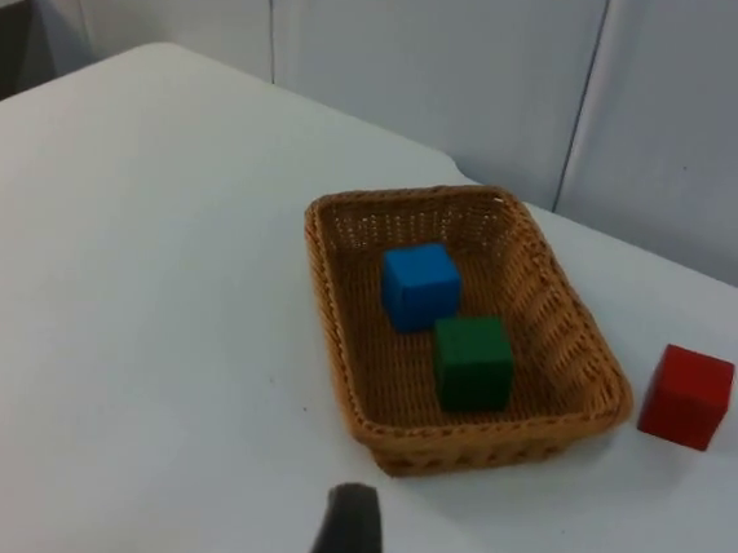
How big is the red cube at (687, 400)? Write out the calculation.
Real span ≈ 6.5 cm
Edges: (674, 440), (702, 355)
Apparent span = √((702 - 674)² + (440 - 355)²) = 89 px
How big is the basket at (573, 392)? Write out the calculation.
Real span ≈ 19.6 cm
Edges: (329, 349), (578, 298)
Apparent span = √((578 - 329)² + (349 - 298)²) = 254 px
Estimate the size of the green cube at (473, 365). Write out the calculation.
Real span ≈ 6.8 cm
Edges: (473, 318), (473, 411)
Apparent span = 411 - 318 = 93 px
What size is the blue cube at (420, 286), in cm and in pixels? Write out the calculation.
Real span ≈ 6.8 cm
Edges: (414, 247), (428, 329)
Apparent span = √((428 - 414)² + (329 - 247)²) = 83 px
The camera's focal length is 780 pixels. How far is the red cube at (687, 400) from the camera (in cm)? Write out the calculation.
Distance = focal length × real span / apparent span = 780 × 6.5 / 89 = 57.0 cm
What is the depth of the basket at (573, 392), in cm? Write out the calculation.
Distance = focal length × real span / apparent span = 780 × 19.6 / 254 = 60.2 cm
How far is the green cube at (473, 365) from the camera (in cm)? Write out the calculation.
Distance = focal length × real span / apparent span = 780 × 6.8 / 93 = 57.0 cm
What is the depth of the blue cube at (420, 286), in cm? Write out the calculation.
Distance = focal length × real span / apparent span = 780 × 6.8 / 83 = 63.9 cm
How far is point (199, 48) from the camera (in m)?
1.06
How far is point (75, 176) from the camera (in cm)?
83.4
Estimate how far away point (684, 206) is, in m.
0.73
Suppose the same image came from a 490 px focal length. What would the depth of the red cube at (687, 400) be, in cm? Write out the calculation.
Distance = focal length × real span / apparent span = 490 × 6.5 / 89 = 35.8 cm
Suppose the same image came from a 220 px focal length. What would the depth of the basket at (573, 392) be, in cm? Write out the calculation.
Distance = focal length × real span / apparent span = 220 × 19.6 / 254 = 17.0 cm
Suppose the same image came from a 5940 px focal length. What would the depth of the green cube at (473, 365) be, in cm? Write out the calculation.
Distance = focal length × real span / apparent span = 5940 × 6.8 / 93 = 434.3 cm
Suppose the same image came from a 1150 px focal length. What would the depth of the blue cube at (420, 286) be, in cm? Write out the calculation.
Distance = focal length × real span / apparent span = 1150 × 6.8 / 83 = 94.2 cm
